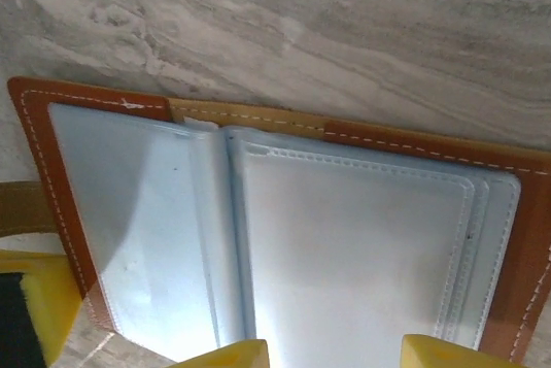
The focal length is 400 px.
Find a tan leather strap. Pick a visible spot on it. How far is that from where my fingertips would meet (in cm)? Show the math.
Where the fingertips would meet: at (335, 355), depth ≈ 9.3 cm
Tan leather strap: at (24, 207), depth ≈ 14.8 cm
Forward = object depth - fingertip depth = 14.8 - 9.3 = 5.5 cm
Right of the fingertips ≈ -11.5 cm
Down from the fingertips ≈ -3.4 cm
Total distance = sqrt(forward^2 + right^2 + down^2) = sqrt(5.5^2 + (-11.5)^2 + (-3.4)^2) = 13.2 cm
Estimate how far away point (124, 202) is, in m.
0.13
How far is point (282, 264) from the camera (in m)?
0.12
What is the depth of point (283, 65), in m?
0.10
